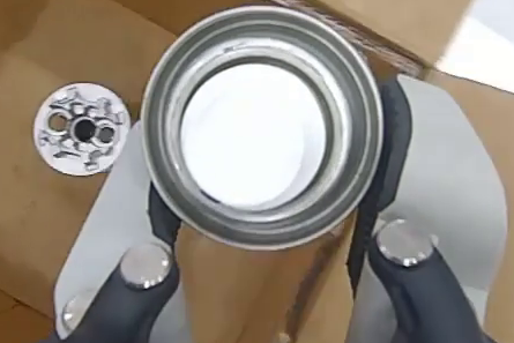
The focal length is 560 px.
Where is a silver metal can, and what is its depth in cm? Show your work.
Location: (263, 118)
Opposite edges: (230, 244), (291, 10)
Apparent size = √((291 - 230)² + (244 - 10)²) = 242 px
Real size ≈ 4.4 cm
Depth = focal length × real size / apparent size = 560 × 4.4 / 242 = 10.2 cm
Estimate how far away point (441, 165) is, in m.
0.097
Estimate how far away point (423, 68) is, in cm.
27.2
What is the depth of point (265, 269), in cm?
39.3
